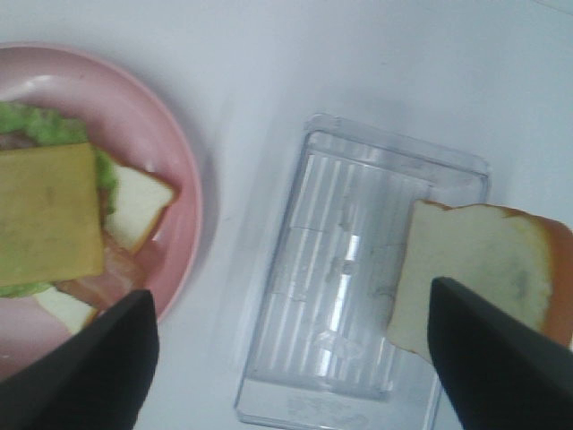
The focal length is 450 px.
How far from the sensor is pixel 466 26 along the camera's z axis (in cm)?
34.4

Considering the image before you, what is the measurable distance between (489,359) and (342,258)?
0.24 m

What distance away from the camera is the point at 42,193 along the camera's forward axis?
268 millimetres

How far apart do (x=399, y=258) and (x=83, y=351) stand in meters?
0.28

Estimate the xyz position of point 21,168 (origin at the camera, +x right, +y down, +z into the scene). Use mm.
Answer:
(-157, -18, 267)

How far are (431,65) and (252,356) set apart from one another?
0.828 ft

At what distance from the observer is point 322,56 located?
32.6cm

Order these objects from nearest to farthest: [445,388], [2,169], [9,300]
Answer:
[445,388]
[2,169]
[9,300]

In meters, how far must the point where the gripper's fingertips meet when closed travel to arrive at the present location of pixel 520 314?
0.16

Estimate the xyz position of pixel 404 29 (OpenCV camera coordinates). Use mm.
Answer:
(87, -126, 336)

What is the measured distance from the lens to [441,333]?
113mm

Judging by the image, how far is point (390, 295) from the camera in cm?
33.9

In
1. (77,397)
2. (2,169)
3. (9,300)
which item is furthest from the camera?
(9,300)

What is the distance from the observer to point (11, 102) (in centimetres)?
26.9

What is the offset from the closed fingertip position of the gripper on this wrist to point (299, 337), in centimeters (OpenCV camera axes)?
(0.9, 7.0, 20.7)

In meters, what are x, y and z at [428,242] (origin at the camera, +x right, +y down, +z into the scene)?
(0.098, 0.030, 0.312)

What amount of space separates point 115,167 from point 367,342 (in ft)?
0.71

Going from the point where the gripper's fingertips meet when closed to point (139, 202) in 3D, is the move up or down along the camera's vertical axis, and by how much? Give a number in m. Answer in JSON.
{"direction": "up", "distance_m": 0.029}

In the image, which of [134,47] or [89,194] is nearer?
[89,194]

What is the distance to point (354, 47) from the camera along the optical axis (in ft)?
1.08

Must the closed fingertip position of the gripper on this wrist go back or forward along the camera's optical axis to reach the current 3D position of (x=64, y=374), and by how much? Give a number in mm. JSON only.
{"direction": "back", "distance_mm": 43}

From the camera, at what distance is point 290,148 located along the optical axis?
32.4 centimetres

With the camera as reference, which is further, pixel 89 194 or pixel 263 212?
pixel 263 212

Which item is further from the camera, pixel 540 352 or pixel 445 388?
pixel 445 388

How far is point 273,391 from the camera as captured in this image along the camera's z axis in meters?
0.32

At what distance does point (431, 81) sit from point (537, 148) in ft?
0.34
